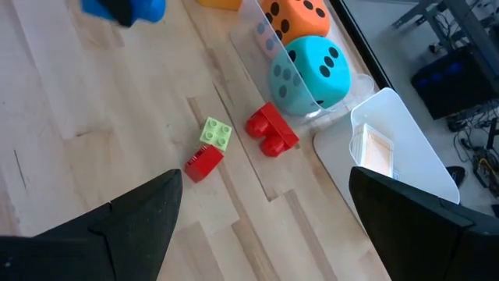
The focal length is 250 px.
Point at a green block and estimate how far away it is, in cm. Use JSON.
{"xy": [216, 132], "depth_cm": 28.8}
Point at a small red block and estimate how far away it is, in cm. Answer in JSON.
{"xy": [204, 162], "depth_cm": 25.7}
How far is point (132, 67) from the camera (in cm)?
28.9
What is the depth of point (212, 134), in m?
0.282
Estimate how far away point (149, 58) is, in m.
0.303
